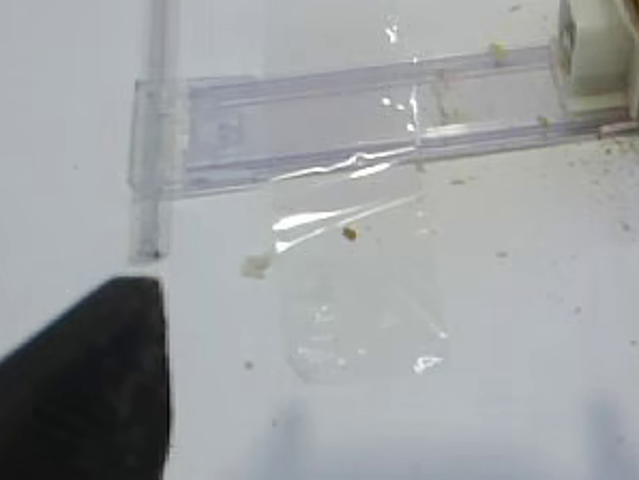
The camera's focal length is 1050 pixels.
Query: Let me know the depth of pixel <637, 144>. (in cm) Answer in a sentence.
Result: That's 30.8 centimetres.
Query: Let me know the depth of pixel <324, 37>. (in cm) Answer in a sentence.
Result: That's 34.4 centimetres.
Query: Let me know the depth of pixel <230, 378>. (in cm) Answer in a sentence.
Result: That's 29.6 centimetres.
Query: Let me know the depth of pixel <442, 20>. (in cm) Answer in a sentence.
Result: That's 34.0 centimetres.
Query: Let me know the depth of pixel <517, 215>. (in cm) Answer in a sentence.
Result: That's 30.4 centimetres.
